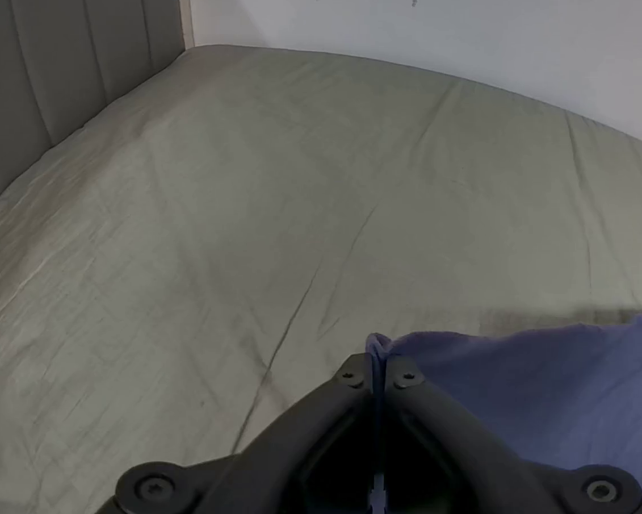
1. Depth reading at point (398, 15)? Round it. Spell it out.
Fifty-seven centimetres
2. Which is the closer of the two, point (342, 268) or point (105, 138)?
Point (342, 268)
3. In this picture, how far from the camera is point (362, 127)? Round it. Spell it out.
Forty-five centimetres
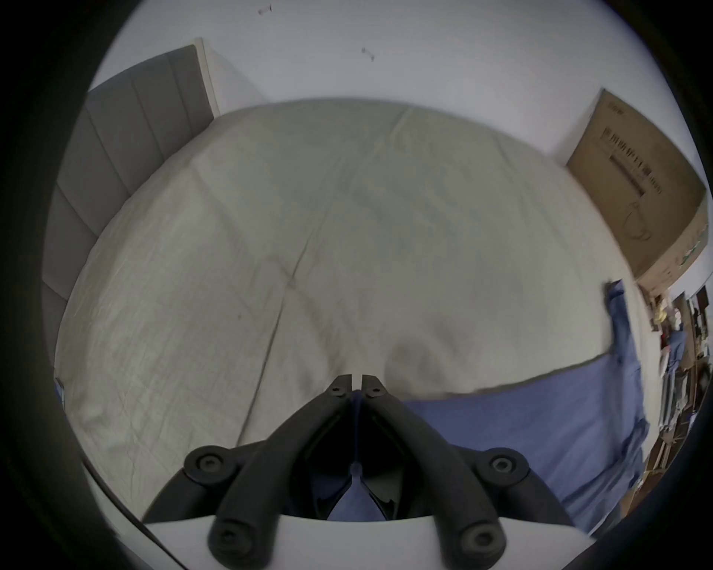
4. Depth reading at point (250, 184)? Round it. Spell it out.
Twenty-six centimetres
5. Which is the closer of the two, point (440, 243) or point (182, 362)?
Point (182, 362)
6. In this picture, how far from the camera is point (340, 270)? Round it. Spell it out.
Nineteen centimetres
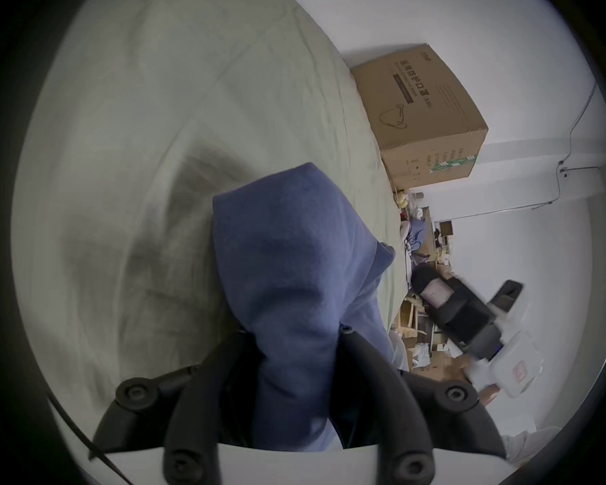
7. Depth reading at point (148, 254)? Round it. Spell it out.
Seven centimetres
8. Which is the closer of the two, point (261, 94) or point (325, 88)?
Point (261, 94)
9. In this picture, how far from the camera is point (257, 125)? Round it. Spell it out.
Thirteen centimetres
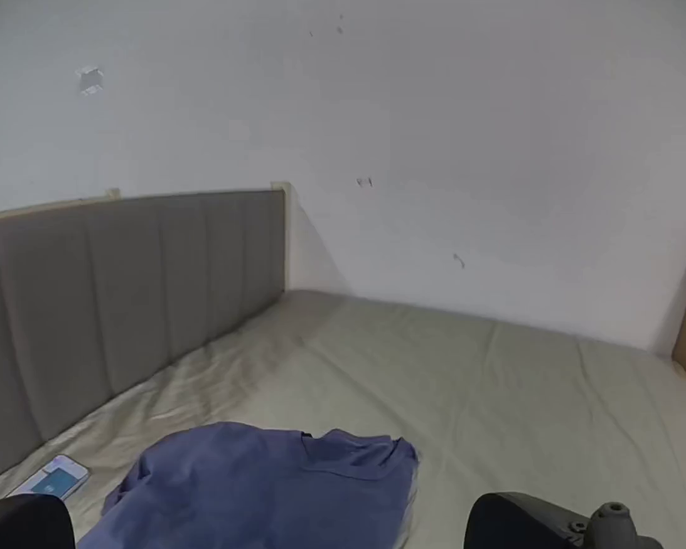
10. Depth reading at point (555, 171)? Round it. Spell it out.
One hundred centimetres
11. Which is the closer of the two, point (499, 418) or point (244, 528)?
Point (244, 528)
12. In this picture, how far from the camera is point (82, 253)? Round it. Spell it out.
Forty-four centimetres
